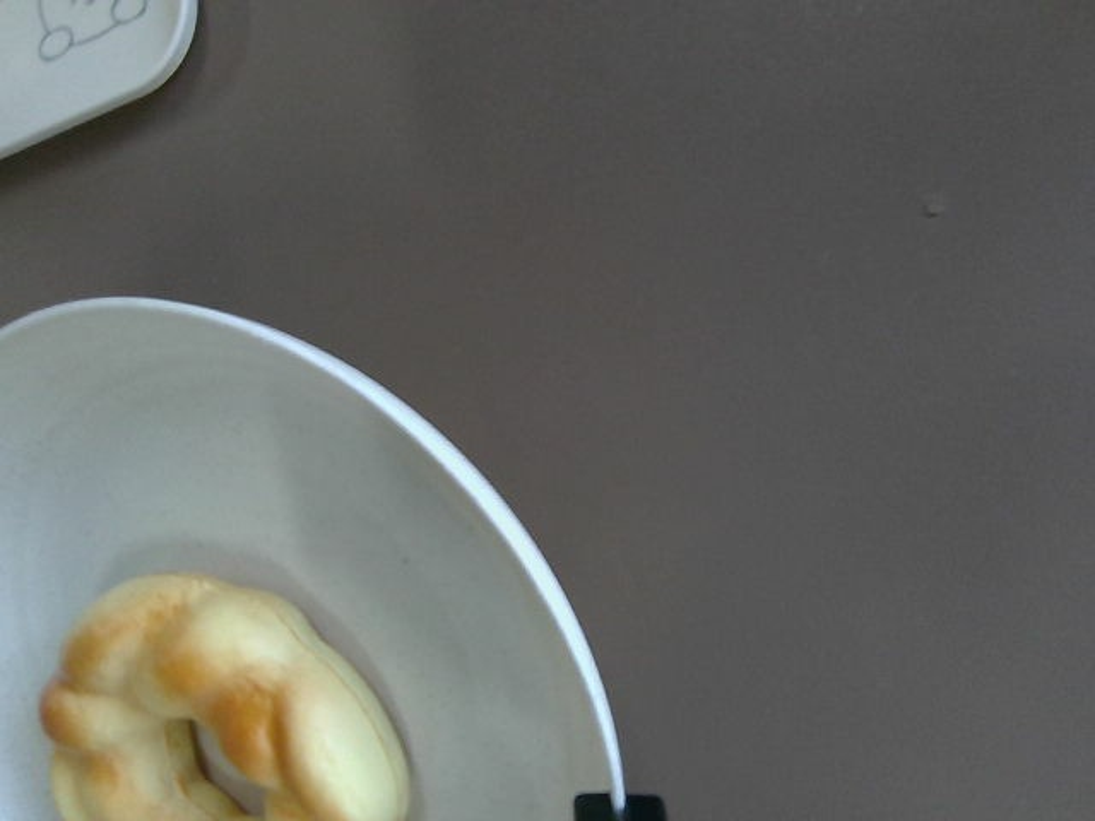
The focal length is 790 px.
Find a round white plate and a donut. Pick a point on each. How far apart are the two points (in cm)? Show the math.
Round white plate: at (180, 437), depth ≈ 19.6 cm
Donut: at (177, 650), depth ≈ 18.6 cm
Gap across the image ≈ 5.0 cm
Depth gap = 19.6 - 18.6 = 1.0 cm
Total distance = sqrt(gap across the image^2 + depth gap^2) = sqrt(5.0^2 + 1.0^2) = 5.1 cm
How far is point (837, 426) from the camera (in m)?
0.253
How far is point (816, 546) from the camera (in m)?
0.257
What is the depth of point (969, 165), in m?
0.238
